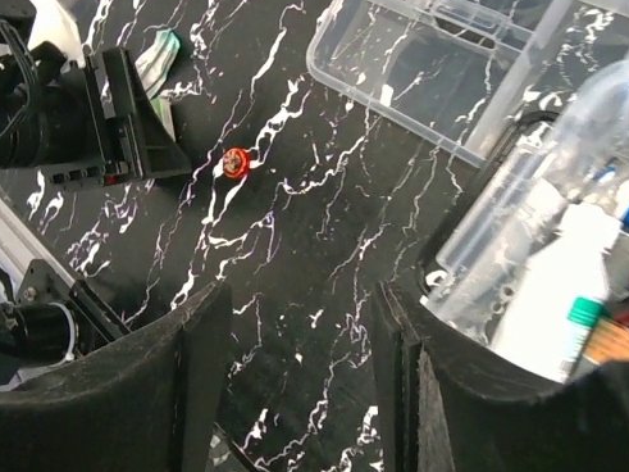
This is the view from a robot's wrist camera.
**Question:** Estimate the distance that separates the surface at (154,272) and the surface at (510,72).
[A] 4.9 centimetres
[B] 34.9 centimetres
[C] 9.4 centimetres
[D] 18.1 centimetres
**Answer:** [B]

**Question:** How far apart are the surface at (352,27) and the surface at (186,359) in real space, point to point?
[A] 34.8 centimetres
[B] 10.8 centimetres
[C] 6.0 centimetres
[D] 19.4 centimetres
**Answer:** [A]

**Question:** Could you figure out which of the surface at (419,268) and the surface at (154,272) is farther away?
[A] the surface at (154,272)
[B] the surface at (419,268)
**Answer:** [A]

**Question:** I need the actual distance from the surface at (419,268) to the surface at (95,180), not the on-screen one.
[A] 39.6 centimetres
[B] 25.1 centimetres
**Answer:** [B]

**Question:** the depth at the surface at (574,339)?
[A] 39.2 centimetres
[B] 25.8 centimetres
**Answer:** [B]

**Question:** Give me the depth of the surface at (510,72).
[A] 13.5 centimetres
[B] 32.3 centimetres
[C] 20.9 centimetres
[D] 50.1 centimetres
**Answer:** [B]

